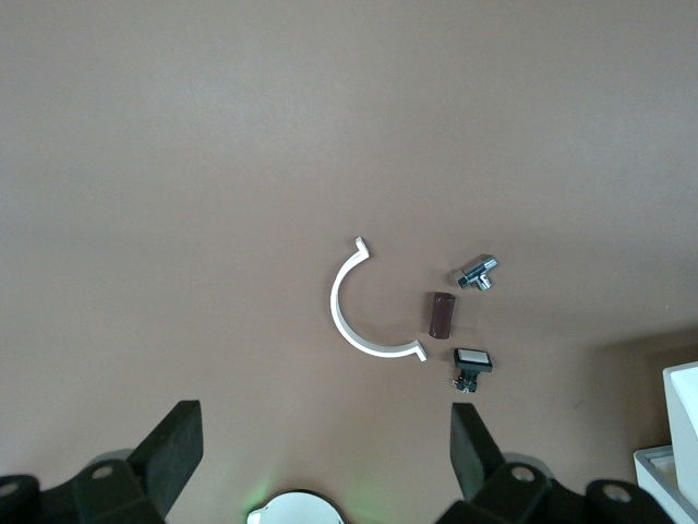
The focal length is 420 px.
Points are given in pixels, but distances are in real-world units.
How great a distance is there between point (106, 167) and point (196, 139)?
0.15 m

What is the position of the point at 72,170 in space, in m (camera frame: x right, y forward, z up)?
(-0.411, 0.615, 0.140)

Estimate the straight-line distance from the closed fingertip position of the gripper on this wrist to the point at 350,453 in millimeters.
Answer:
577

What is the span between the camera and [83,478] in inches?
4.15

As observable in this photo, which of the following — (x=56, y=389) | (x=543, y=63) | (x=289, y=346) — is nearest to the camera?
(x=543, y=63)

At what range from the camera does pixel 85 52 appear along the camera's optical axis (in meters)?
0.57

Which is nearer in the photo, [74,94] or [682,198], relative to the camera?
[682,198]

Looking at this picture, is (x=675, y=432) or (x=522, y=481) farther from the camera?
(x=675, y=432)

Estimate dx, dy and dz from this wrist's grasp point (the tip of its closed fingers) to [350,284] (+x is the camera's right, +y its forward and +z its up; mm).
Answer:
(8, 454, 36)

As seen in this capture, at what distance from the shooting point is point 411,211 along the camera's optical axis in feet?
1.92

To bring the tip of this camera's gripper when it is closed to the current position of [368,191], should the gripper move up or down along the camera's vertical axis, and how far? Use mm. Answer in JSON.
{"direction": "up", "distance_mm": 165}

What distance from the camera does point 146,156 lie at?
60.0cm

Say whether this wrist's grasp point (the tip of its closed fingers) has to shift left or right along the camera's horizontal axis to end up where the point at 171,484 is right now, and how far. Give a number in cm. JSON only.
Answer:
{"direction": "left", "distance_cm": 4.5}

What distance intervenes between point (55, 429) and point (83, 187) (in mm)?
434

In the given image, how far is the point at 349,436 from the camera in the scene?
68.0 centimetres

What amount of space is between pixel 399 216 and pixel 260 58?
0.917ft

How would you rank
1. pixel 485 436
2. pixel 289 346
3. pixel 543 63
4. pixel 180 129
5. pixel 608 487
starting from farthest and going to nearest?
1. pixel 289 346
2. pixel 180 129
3. pixel 543 63
4. pixel 485 436
5. pixel 608 487

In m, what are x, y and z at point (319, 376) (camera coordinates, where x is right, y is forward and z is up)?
(-0.052, 0.659, -0.170)

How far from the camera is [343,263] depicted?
0.61m

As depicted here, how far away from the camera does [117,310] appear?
66.4 centimetres

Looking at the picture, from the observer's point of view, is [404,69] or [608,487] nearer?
[608,487]

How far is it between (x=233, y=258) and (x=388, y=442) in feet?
1.25

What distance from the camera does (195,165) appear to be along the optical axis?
596mm

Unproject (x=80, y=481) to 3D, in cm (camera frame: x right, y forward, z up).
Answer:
(-6.7, 10.3, -5.3)

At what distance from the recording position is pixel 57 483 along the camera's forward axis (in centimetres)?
75.9

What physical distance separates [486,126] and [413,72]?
117mm

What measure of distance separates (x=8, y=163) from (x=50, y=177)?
66 mm
